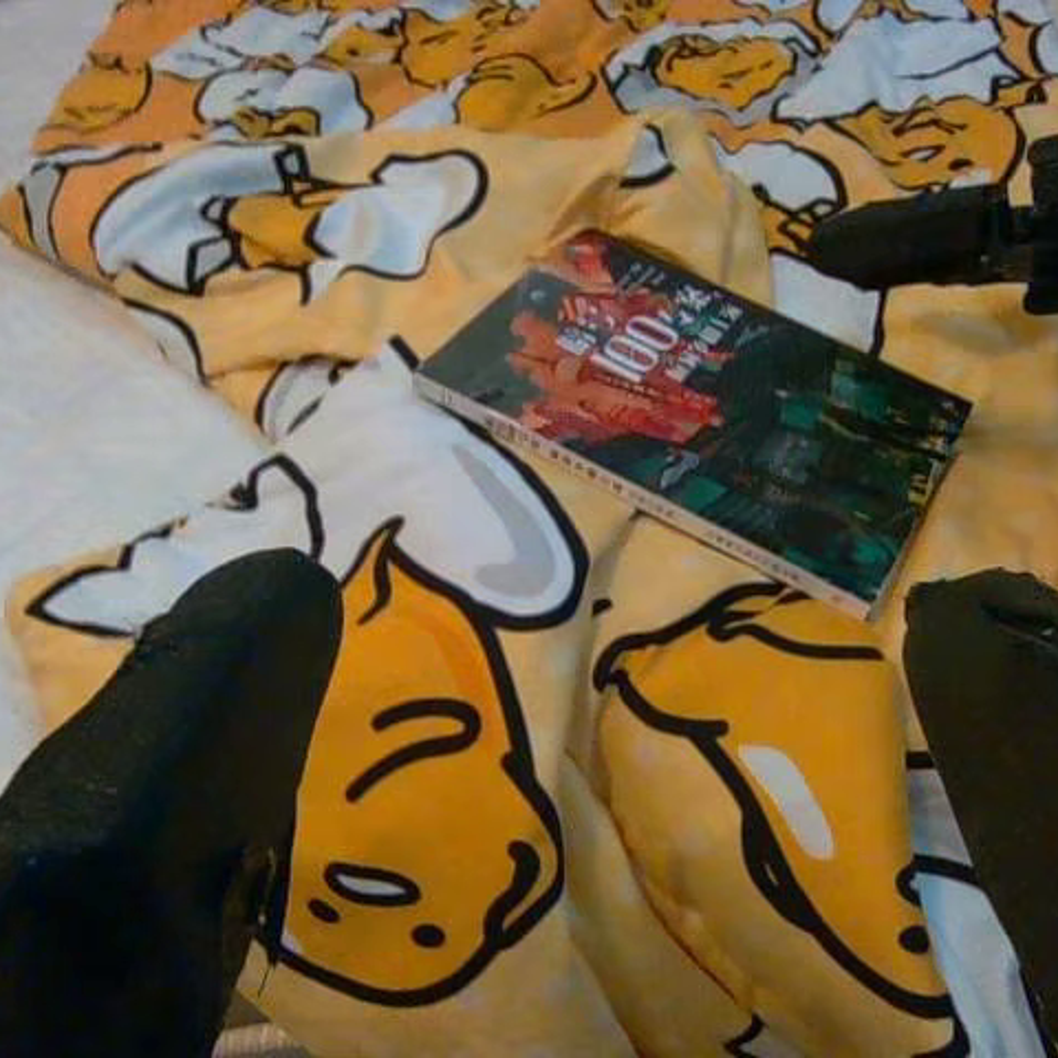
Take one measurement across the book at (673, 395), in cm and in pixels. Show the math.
Actual size ≈ 19.9 cm
Opposite edges: (486, 307), (925, 514)
Apparent size = √((925 - 486)² + (514 - 307)²) = 485 px
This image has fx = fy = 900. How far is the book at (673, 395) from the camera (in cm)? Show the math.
Depth = focal length · actual size / apparent size = 900 · 19.9 / 485 = 36.9 cm
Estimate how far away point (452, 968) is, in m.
0.27
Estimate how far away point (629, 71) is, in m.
0.67
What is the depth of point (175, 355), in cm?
48.2
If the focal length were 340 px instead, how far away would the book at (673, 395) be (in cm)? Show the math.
Depth = focal length · actual size / apparent size = 340 · 19.9 / 485 = 14.0 cm
